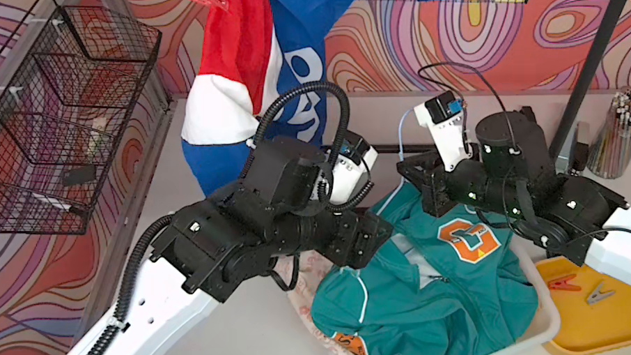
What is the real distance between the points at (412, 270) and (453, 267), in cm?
7.7
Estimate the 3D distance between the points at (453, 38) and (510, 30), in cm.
12.8
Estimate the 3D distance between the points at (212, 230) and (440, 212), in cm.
28.2
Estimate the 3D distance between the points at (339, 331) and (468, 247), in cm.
22.4
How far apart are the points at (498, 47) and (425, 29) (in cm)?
17.7
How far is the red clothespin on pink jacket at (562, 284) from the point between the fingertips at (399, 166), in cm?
41.9
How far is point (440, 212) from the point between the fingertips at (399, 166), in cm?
10.9
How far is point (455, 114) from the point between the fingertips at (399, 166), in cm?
13.7
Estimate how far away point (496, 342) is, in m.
0.752
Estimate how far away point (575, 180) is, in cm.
55.4
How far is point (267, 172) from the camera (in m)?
0.486
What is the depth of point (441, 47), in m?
1.174
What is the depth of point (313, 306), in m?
0.653
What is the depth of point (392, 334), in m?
0.728
